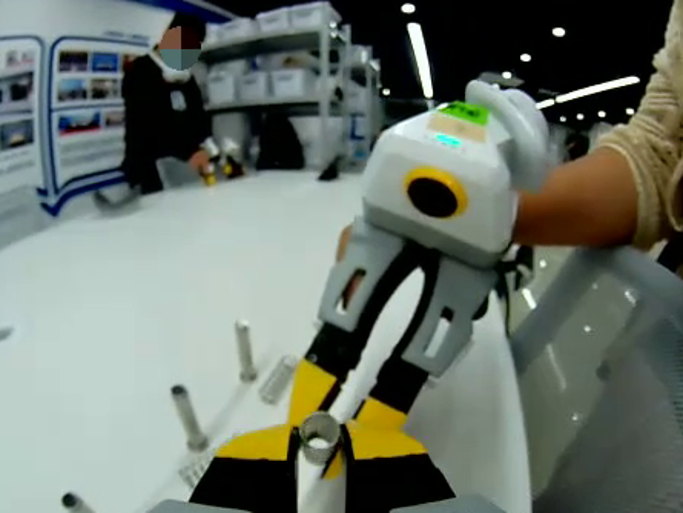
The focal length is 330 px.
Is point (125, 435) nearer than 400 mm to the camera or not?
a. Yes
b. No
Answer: a.
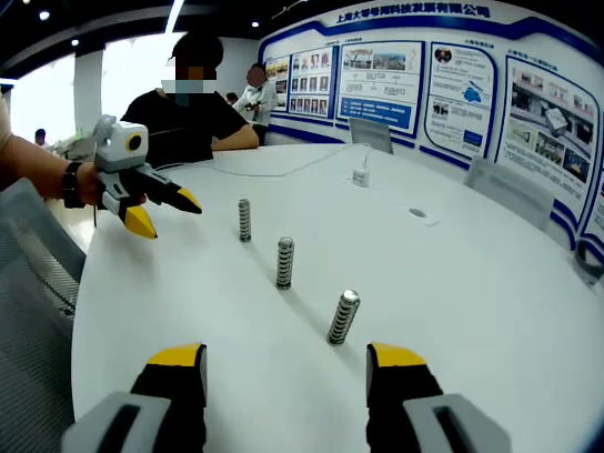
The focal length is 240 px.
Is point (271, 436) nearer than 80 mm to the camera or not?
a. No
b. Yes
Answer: a.
